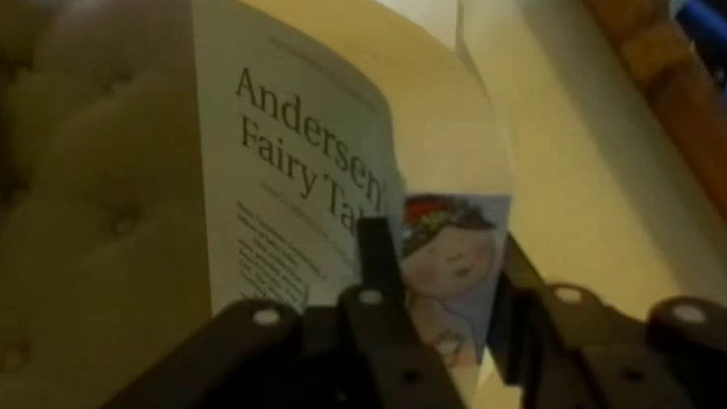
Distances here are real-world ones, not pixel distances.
The segment joining the spot at <337, 53> and the spot at <530, 229> has a length of 44.9 cm.
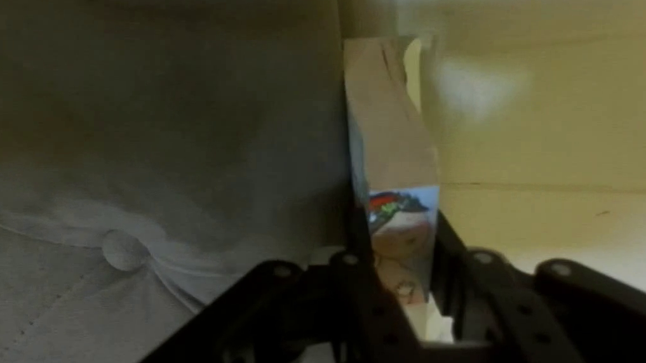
The segment joining the spot at <145, 246> and the spot at <215, 273> has a length of 3.4 cm.
